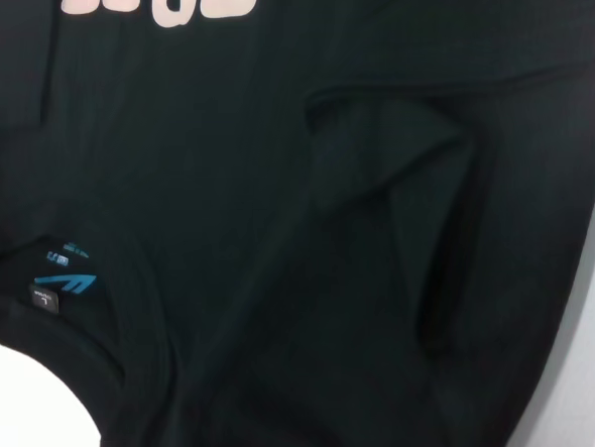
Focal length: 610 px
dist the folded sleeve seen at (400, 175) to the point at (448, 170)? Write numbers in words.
Two centimetres.
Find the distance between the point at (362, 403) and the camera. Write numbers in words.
Twenty-two centimetres.
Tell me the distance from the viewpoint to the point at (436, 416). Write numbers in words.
Twenty-one centimetres.
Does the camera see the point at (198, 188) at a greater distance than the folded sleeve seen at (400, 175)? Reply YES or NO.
YES.
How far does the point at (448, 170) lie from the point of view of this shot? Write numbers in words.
Twenty-one centimetres.
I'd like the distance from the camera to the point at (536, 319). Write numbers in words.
Twenty centimetres.
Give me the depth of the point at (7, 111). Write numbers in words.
Thirty-seven centimetres.
